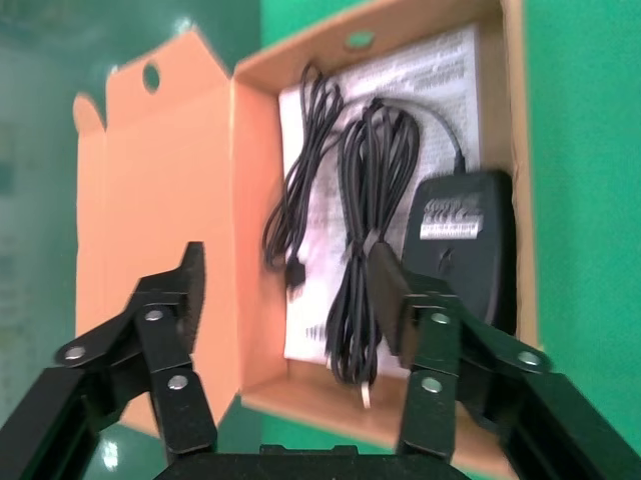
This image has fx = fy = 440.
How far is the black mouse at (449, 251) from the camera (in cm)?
22.0
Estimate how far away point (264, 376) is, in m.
0.33
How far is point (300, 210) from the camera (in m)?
0.32
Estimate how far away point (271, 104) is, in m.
0.34
